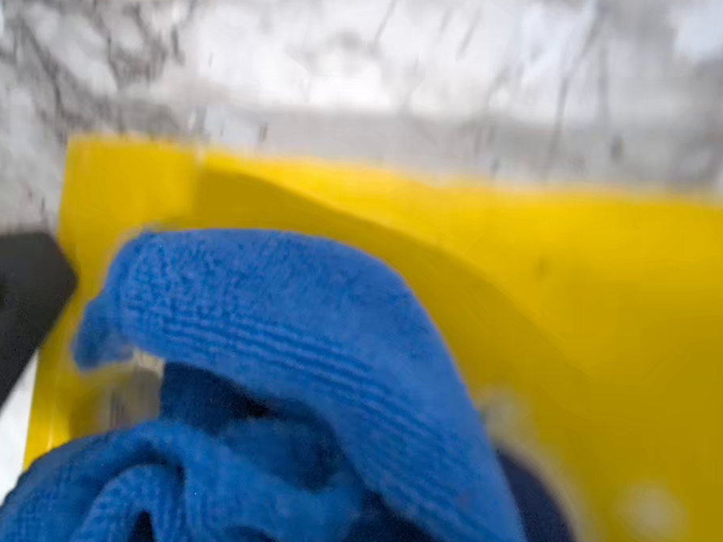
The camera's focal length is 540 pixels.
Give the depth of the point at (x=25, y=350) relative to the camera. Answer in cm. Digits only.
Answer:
9.5
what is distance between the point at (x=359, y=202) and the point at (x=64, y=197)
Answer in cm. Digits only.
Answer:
7.0
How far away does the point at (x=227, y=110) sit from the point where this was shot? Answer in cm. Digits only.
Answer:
10.6
